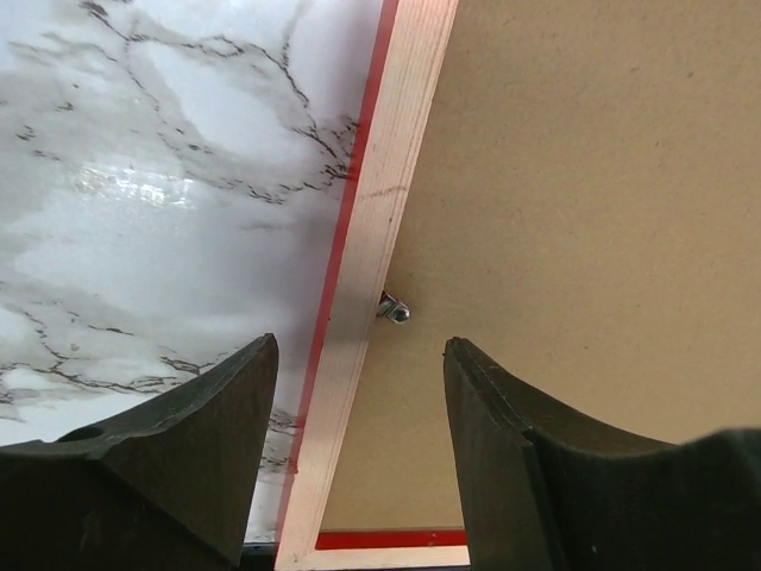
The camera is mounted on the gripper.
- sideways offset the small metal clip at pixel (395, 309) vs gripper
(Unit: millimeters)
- right: 11 millimeters
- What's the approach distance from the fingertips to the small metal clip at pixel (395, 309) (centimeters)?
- around 2.3 centimeters
